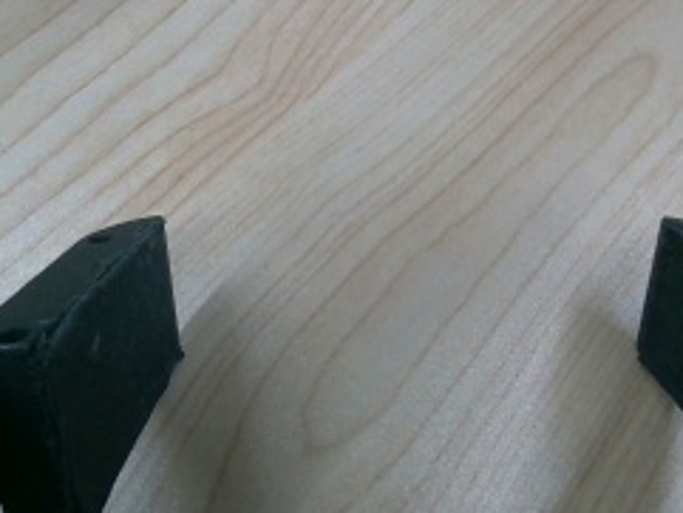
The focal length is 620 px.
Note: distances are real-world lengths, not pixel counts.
The estimated distance from the spot at 534,140 to the spot at 369,117 is 1.3 inches.
The spot at 273,43 and the spot at 392,452 differ in depth, and the closer of them is the spot at 392,452.
The z-distance from the camera to the spot at 534,140 is 4.7 inches.
The image puts the spot at 667,488 at a depth of 3.6 inches.
The straight-line distance between the spot at 392,452 and the spot at 273,43 is 3.4 inches.
The camera's distance to the spot at 432,188 comes out to 4.6 inches.
The distance between the lens and the spot at 338,188 is 4.6 inches.
